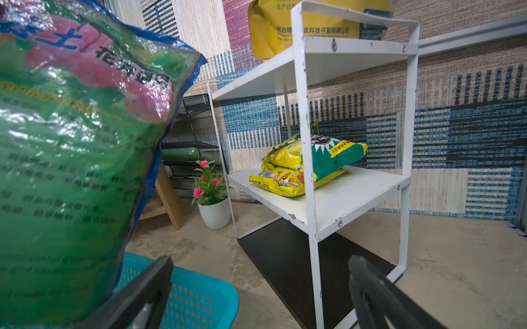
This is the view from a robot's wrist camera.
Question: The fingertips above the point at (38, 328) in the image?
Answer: yes

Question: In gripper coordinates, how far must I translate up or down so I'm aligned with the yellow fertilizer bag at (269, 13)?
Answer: up 13.2cm

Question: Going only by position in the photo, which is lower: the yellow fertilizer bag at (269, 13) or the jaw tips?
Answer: the jaw tips

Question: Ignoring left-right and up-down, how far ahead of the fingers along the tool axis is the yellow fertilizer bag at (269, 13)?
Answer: around 17.3cm

